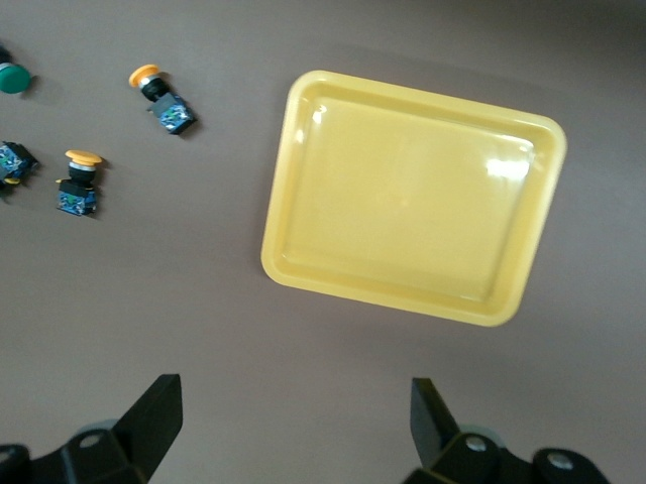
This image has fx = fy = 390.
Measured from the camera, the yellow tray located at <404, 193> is 501 mm away.
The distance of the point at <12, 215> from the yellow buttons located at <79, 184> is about 125 mm.
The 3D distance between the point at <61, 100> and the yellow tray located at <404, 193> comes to 460 mm.
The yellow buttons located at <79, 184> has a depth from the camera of 496 mm.
